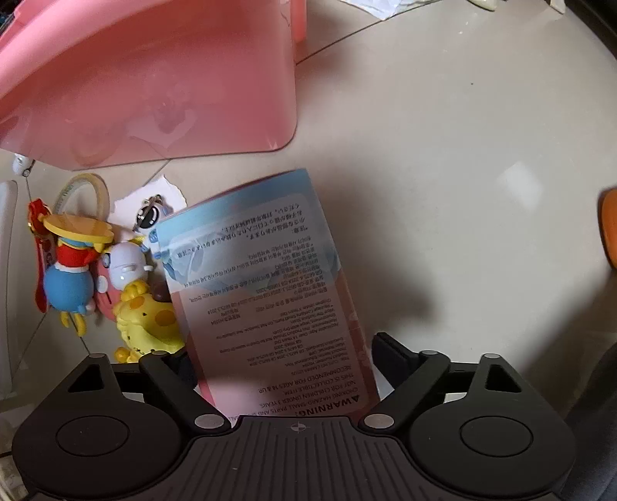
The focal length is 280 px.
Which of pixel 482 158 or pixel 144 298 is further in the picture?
pixel 482 158

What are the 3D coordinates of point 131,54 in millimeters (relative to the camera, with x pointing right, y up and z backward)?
(-62, 81, -73)

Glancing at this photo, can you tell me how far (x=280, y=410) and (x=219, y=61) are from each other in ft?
0.462

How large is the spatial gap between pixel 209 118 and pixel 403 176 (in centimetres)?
13.1

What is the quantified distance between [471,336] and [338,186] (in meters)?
0.138

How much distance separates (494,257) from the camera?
0.562ft

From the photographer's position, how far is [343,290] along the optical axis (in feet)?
0.361

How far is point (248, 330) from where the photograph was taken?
0.363ft

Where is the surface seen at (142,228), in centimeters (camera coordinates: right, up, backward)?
(-10.4, 2.8, -17.8)

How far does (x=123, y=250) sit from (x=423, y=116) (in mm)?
239

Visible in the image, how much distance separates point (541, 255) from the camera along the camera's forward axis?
0.546ft

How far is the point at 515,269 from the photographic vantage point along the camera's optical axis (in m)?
0.169

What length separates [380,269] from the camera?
17.9 cm

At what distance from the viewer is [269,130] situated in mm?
159

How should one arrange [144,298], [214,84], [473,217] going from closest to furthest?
1. [214,84]
2. [144,298]
3. [473,217]

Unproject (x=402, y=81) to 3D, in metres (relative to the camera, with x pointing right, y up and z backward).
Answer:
(0.089, 0.154, -0.188)

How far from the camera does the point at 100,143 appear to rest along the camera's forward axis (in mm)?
155

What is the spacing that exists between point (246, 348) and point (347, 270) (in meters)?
0.093

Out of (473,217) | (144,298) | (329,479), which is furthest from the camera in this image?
(473,217)

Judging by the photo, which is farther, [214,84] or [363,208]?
[363,208]

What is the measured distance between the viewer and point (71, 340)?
198 mm

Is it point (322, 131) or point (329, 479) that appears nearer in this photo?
point (329, 479)

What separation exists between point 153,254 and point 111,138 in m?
0.087
